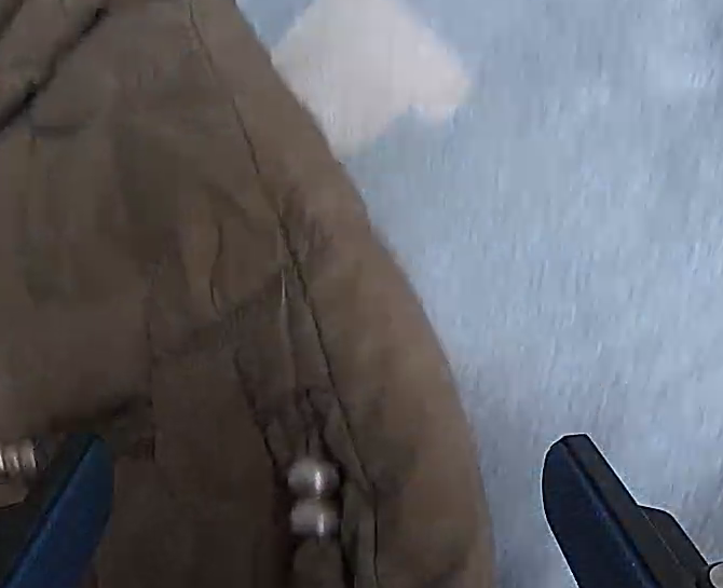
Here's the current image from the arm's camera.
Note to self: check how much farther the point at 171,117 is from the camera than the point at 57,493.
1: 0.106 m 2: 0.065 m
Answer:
1
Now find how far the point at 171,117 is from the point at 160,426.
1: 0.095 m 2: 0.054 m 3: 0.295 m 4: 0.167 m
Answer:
1
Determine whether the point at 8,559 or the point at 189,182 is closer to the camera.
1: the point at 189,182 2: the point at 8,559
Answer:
2
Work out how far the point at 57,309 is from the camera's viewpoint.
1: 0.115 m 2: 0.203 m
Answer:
2
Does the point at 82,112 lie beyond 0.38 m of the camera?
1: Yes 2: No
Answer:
2
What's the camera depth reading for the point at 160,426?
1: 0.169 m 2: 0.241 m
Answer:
1
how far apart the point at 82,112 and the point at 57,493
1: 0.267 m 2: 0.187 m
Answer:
2
